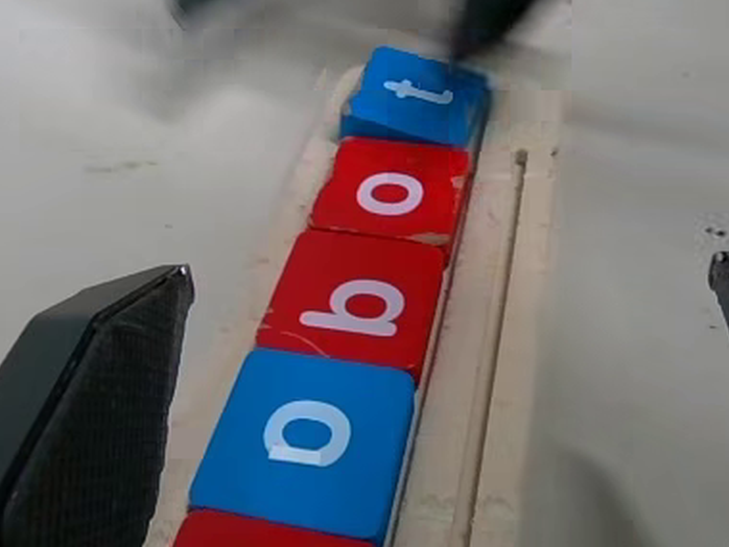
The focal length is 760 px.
how much farther pixel (499, 154) is than pixel (536, 451): 0.032m.
the wooden tray at (513, 359) range from camera: 0.124m.
lens-to-pixel (701, 106) distance: 0.182m.
pixel (463, 158) compared to pixel (369, 296), nearer: Pixel (369, 296).
Euclidean distance pixel (398, 219) to pixel (701, 106): 0.092m.
pixel (398, 219) observed depth: 0.142m.
pixel (476, 265) observed depth: 0.140m.
spatial distance the wooden tray at (513, 359) to pixel (369, 296): 0.026m.
